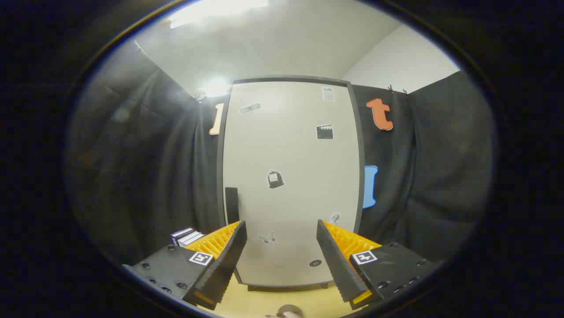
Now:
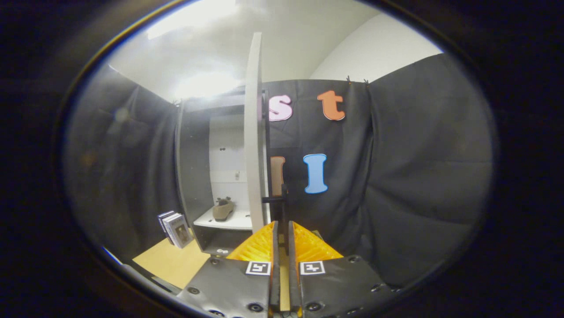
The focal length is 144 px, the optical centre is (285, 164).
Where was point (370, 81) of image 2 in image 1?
[408, 92]
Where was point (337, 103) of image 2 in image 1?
[385, 112]
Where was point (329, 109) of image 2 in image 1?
[379, 118]
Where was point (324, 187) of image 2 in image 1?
[373, 201]
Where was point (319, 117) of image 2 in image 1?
[369, 126]
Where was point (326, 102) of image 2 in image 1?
[375, 110]
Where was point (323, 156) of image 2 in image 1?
[375, 168]
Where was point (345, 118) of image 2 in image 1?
[393, 128]
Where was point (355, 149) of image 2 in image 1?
[402, 160]
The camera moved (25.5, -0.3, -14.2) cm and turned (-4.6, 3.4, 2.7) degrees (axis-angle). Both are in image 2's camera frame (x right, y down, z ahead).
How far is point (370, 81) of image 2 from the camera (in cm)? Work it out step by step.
Same point in image 1: (408, 92)
Lens distortion: too large to triangulate
Estimated depth ≈ 84.3 cm
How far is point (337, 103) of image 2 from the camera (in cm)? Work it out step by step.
Same point in image 1: (385, 112)
Lens distortion: too large to triangulate
Estimated depth ≈ 92.3 cm
